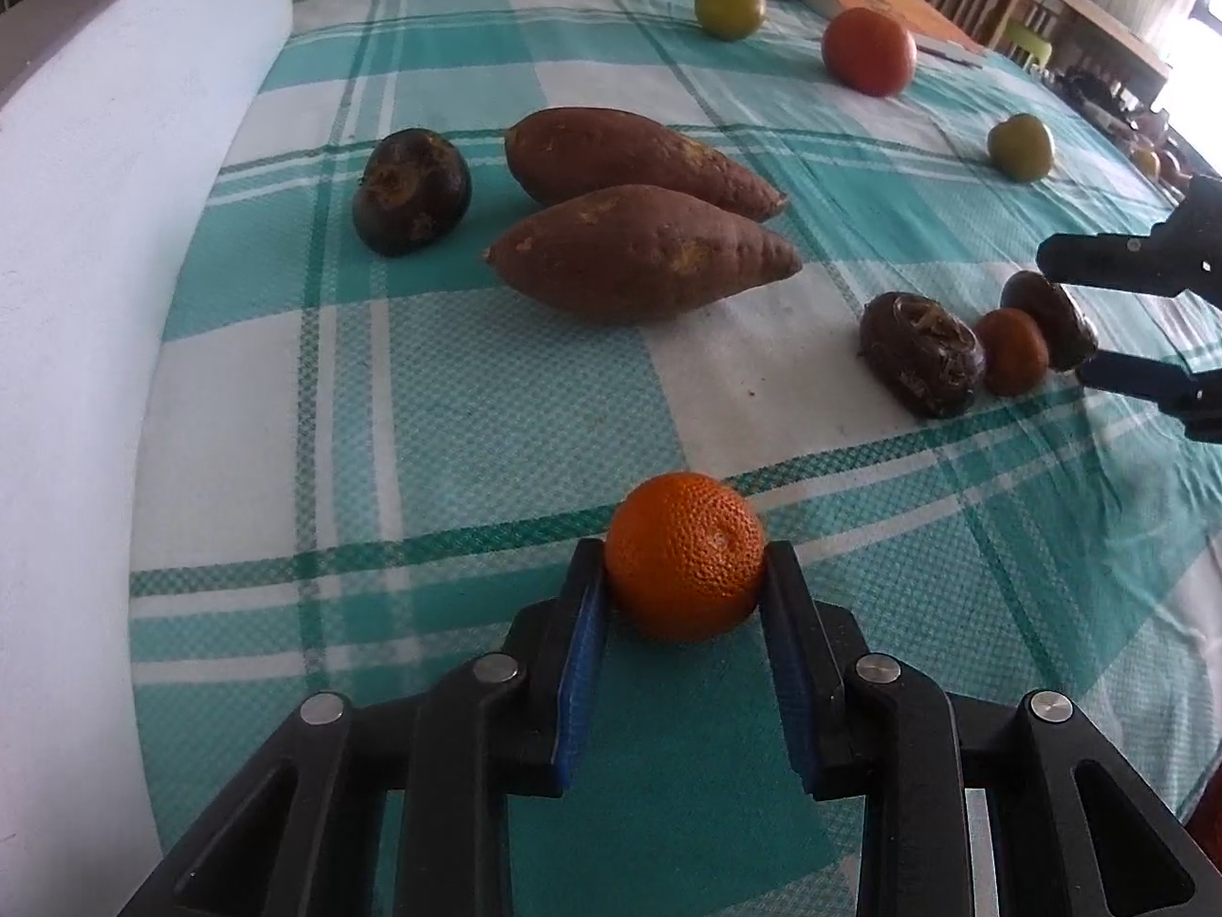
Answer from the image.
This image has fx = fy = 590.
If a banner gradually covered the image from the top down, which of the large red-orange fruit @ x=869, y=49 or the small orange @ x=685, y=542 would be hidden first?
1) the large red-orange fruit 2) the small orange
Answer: 1
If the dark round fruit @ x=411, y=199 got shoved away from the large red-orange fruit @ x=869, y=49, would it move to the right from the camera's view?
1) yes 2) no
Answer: 2
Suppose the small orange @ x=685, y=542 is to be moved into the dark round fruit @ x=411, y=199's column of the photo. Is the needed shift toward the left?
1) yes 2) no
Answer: 1
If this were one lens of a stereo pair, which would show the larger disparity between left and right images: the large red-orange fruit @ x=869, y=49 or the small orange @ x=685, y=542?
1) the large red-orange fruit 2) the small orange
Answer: 2
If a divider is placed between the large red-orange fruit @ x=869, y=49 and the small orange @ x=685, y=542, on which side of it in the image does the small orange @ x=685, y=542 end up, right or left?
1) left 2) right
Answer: 1
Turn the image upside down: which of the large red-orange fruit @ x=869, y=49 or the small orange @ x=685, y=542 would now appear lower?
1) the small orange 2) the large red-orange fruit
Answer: 2
